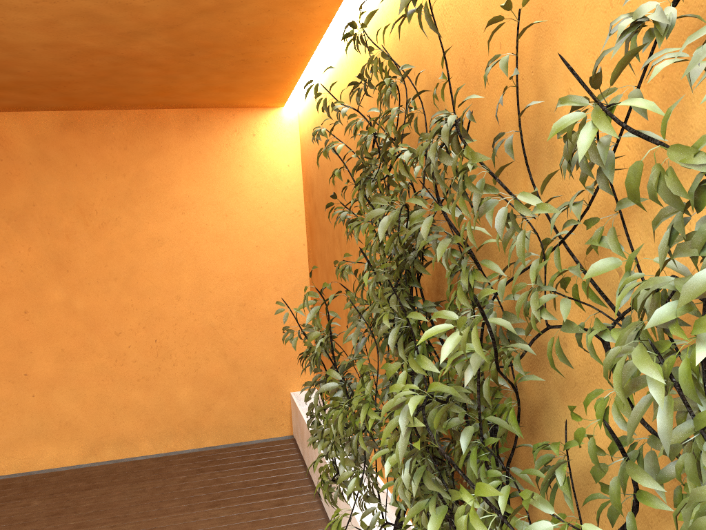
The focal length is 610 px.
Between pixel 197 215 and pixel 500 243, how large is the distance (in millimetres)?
3981

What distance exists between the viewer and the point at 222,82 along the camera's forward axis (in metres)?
4.51

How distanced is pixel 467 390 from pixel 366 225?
1081 mm

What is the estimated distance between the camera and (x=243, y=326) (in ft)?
18.1

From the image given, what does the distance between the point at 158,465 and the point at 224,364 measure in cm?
99

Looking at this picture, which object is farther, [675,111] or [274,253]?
[274,253]

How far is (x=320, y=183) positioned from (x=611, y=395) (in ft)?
11.7

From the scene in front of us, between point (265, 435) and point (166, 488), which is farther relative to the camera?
point (265, 435)

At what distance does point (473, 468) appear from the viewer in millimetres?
1346

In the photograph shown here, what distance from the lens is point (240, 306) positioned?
18.1ft

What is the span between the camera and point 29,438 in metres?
5.15

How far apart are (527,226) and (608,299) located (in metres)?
0.48

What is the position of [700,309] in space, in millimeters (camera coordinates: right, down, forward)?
(635, 81, 1116)

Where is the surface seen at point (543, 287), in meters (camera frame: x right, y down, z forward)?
(0.39, 0.05, 1.25)

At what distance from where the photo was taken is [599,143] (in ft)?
3.56

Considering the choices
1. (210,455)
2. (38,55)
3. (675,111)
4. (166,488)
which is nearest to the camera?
(675,111)

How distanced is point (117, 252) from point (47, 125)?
1.18 meters

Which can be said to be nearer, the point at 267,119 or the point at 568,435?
the point at 568,435

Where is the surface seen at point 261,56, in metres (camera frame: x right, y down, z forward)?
(-0.59, -1.33, 3.93)

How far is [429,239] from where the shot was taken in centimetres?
159

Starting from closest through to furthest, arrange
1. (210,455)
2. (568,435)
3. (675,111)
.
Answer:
(675,111), (568,435), (210,455)

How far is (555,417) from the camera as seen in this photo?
164 cm

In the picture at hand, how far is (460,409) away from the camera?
1.41 metres
